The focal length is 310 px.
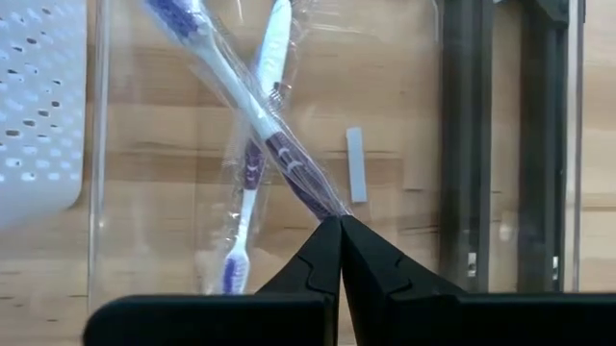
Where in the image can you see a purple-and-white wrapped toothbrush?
[231, 87]

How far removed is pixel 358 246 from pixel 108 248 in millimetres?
160

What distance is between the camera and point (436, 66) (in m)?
0.200

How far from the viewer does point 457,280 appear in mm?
189

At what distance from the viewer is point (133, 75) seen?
176mm

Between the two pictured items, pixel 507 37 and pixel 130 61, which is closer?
pixel 130 61

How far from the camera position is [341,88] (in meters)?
0.192

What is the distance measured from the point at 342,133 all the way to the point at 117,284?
156mm

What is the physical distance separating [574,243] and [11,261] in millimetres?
343

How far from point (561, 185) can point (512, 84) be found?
0.236ft

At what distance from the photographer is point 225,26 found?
0.183m

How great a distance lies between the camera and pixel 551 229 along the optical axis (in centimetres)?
19.3

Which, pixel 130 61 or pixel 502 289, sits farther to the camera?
pixel 502 289

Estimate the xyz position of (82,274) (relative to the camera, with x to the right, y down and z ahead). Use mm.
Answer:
(-129, 56, 172)

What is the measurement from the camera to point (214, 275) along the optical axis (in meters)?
0.181

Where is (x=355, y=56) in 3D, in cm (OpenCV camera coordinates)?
(2.6, -7.3, 19.4)

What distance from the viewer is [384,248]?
0.078 meters
